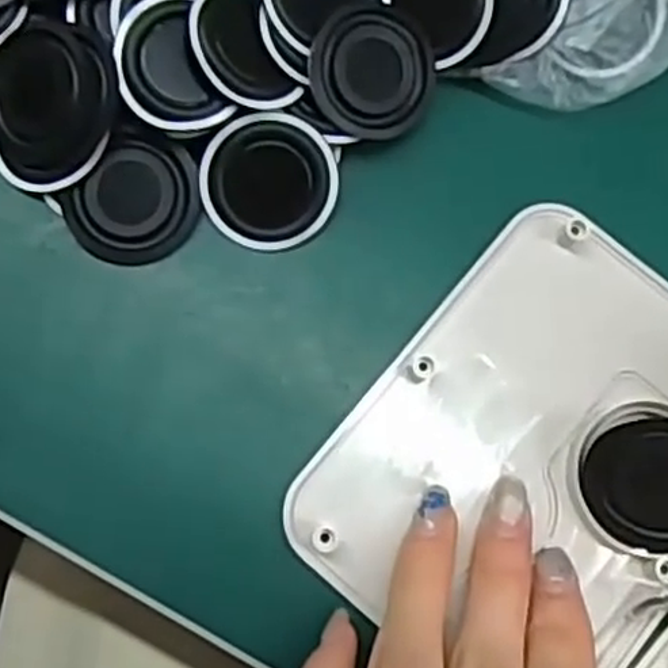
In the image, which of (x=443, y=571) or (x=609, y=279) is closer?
(x=443, y=571)

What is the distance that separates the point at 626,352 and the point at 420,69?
0.330ft

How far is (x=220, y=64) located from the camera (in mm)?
247

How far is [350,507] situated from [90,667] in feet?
0.653

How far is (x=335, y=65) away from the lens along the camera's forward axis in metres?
0.256

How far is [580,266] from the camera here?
27.0 cm

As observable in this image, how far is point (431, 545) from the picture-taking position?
0.243 metres

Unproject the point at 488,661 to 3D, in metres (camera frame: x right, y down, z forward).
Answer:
(0.037, 0.078, 0.227)

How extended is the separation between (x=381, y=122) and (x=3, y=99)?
0.110 meters

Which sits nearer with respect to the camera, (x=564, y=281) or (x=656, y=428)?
(x=656, y=428)

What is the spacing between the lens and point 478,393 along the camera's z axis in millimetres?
260

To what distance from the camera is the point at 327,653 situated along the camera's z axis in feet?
0.758

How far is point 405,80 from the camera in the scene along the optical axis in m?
0.264

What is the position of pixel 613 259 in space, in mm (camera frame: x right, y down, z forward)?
(81, -22, 271)

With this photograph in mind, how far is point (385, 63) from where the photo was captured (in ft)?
0.858

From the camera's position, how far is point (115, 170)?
25.6 cm

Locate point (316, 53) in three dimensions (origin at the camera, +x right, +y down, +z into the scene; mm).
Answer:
(-5, -79, 254)

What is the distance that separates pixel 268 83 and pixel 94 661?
0.858 feet

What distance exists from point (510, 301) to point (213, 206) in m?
0.090
